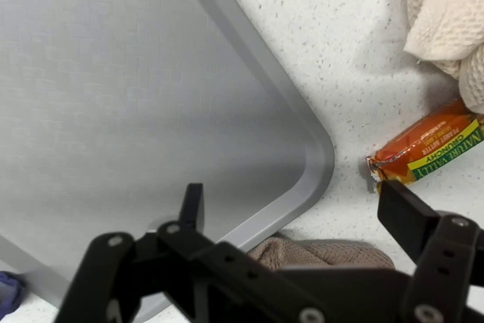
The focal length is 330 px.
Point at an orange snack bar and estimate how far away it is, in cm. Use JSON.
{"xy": [433, 143], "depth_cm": 28.3}
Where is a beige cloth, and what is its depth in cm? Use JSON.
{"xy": [455, 27], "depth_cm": 20.2}
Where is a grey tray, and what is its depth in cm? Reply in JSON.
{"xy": [119, 112], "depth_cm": 26.4}
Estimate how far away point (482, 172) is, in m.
0.330
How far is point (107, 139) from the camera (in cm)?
27.2
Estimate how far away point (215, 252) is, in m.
0.094
